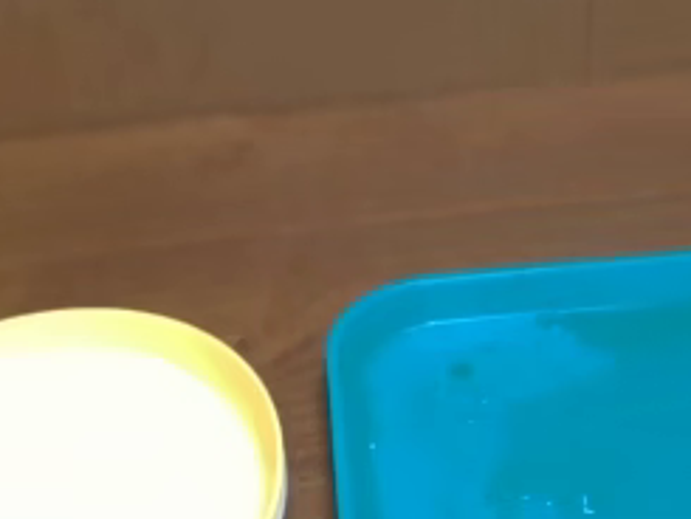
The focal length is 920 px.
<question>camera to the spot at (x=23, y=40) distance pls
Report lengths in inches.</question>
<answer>about 22.9 in</answer>
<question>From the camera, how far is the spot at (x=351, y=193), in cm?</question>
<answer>about 50.1 cm</answer>
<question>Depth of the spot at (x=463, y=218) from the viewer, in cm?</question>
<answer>about 46.8 cm</answer>
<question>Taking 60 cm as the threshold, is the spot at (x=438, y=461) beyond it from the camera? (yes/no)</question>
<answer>no</answer>
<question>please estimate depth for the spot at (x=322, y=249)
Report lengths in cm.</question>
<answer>about 45.6 cm</answer>
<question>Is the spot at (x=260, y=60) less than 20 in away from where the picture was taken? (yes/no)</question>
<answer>no</answer>
